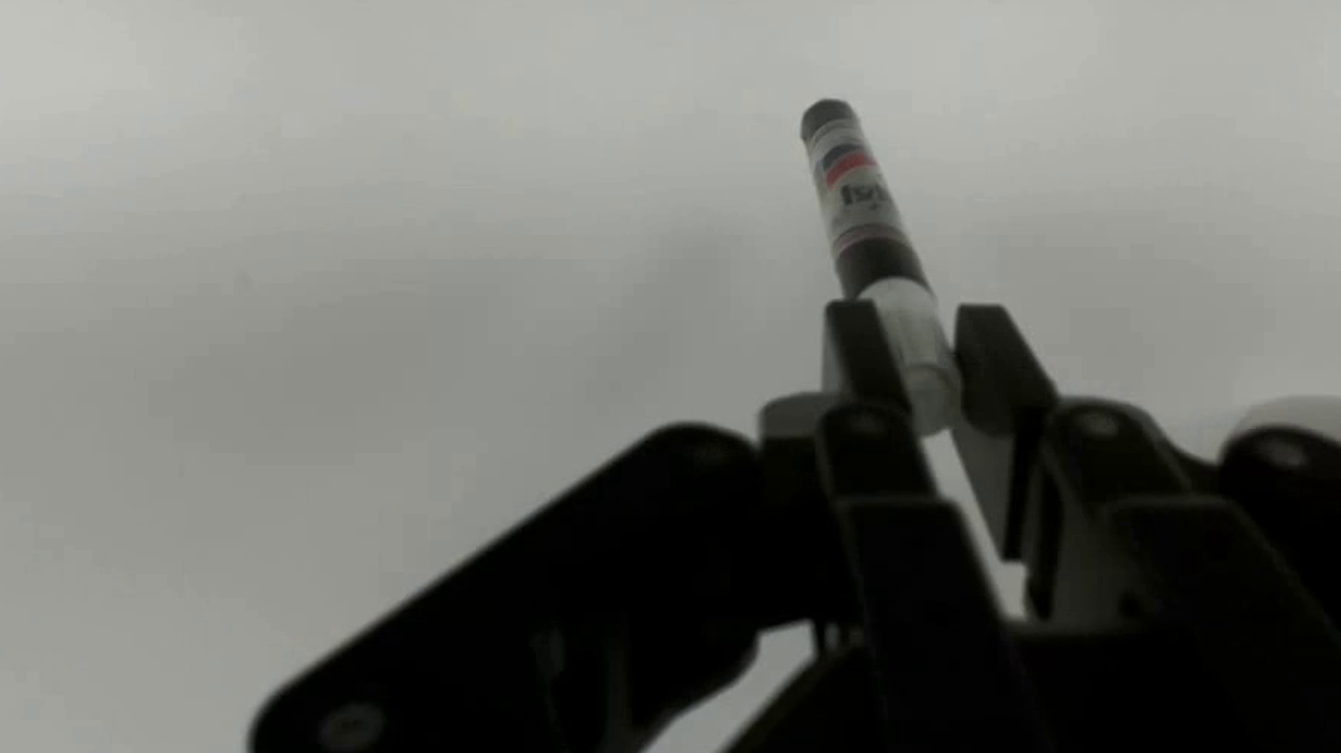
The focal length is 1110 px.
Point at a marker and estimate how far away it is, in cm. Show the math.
Position in the image: (876, 264)
Edge pixels: (839, 283), (915, 252)
Apparent size = √((915 - 839)² + (283 - 252)²) = 82 px
Real size ≈ 1.4 cm
Depth = focal length · real size / apparent size = 1110 · 1.4 / 82 = 19.0 cm
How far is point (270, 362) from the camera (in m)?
0.409
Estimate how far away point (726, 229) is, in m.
0.411
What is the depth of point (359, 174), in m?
0.410
